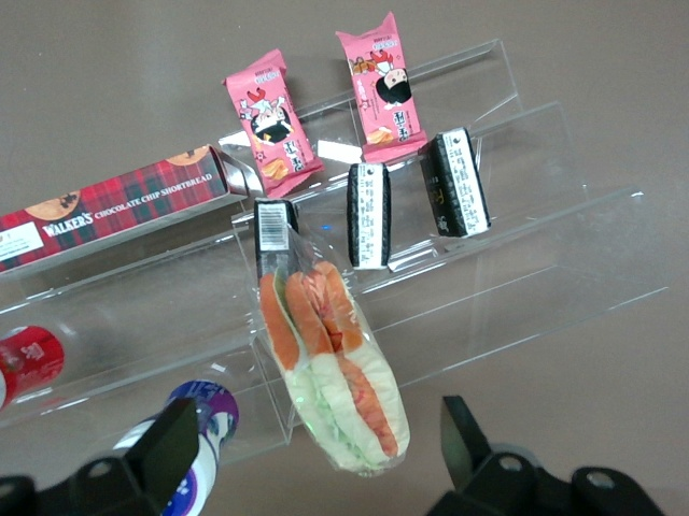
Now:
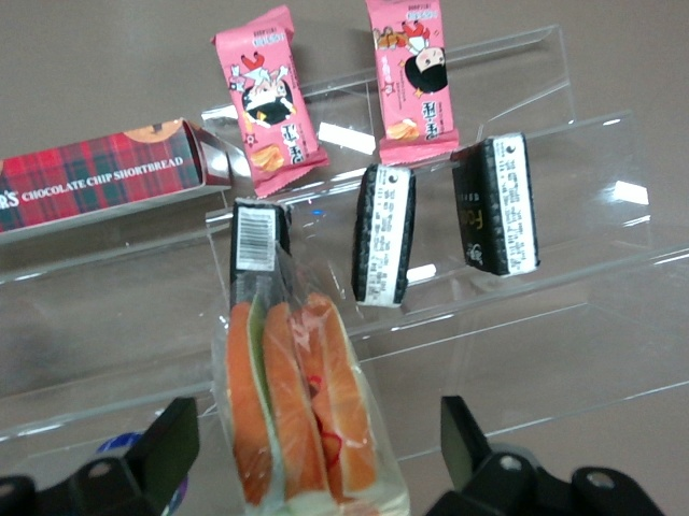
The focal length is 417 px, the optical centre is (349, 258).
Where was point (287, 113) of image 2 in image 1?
[287, 132]
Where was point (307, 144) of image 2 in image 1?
[305, 155]
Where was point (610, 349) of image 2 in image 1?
[582, 303]
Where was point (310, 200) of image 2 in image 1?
[312, 198]
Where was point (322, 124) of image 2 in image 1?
[318, 140]
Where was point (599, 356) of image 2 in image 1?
[572, 310]
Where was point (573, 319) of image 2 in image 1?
[546, 280]
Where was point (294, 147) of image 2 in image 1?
[295, 159]
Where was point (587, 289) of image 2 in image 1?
[554, 253]
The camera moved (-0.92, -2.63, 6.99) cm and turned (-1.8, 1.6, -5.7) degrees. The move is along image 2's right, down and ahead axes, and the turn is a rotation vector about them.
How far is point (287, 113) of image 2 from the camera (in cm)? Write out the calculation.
Match in image 1: (287, 132)
Lens distortion: small
With the camera's turn undone = (287, 132) rotated by (1.8, -1.6, 5.7) degrees = (288, 111)
Parallax in y = 111 - 113 = -2 px, too small to triangulate
Depth by eye ~ 28.1 cm
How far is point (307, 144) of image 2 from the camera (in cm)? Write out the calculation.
Match in image 1: (305, 155)
Lens distortion: small
With the camera's turn undone = (305, 155) rotated by (1.8, -1.6, 5.7) degrees = (304, 136)
Parallax in y = 136 - 144 = -8 px, too small to triangulate
Depth by eye ~ 28.6 cm
